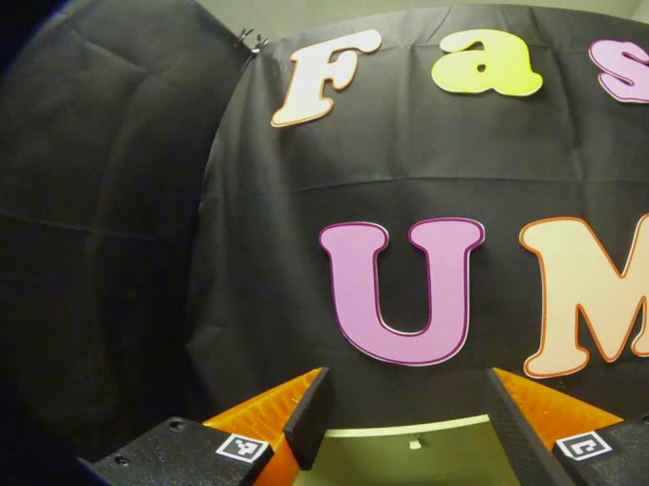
camera range to the spot at pixel (402, 225) = 0.485 m
depth reading for the spot at pixel (473, 131) = 0.450 m
3D dist the spot at pixel (366, 243) to the spot at pixel (473, 131) = 0.293 m
measured depth of the spot at pixel (366, 243) = 0.516 m
farther object (the spot at pixel (465, 372) | the spot at pixel (574, 203)) = The spot at pixel (465, 372)
the spot at pixel (493, 322) or the spot at pixel (276, 29) farther away = The spot at pixel (276, 29)
3D dist the spot at pixel (574, 203) to the spot at pixel (493, 322) = 0.255 m
